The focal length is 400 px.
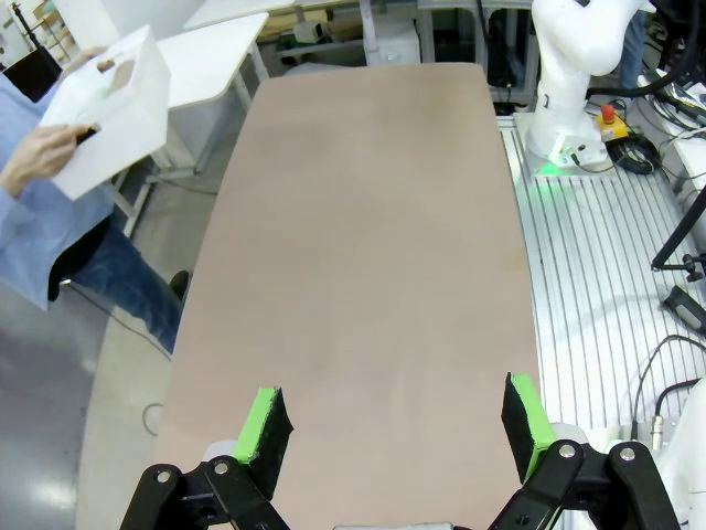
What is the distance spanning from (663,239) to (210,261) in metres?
1.01

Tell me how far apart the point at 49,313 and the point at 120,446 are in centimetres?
104.8

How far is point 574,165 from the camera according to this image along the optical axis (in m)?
0.86

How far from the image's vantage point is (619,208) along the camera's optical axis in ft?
2.65

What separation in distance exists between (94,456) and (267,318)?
1.57 metres

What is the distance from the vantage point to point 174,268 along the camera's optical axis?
1.90m

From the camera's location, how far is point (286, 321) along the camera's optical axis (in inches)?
25.47

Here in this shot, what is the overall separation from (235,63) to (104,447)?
5.643 feet

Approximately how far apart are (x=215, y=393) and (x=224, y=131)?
2.19m

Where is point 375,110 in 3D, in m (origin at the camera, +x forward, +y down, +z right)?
(0.876, -0.373, 0.050)

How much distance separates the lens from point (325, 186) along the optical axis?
2.562ft

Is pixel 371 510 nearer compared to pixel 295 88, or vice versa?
pixel 371 510

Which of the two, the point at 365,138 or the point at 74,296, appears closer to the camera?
the point at 365,138

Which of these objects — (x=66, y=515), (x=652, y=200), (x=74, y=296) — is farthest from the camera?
(x=74, y=296)

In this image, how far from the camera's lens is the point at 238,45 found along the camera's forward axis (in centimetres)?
120.9

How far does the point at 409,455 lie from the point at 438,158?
1.822 ft

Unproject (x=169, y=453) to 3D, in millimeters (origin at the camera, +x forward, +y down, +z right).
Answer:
(559, 294, -300)

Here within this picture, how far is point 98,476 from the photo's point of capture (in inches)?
55.82

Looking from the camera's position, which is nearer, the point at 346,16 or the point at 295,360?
the point at 295,360

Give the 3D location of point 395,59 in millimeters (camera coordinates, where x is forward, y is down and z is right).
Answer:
(1830, -1080, 210)

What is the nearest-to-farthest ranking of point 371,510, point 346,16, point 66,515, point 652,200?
point 371,510
point 652,200
point 66,515
point 346,16

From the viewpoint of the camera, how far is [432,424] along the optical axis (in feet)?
1.74

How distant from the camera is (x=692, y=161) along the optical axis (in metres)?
0.72
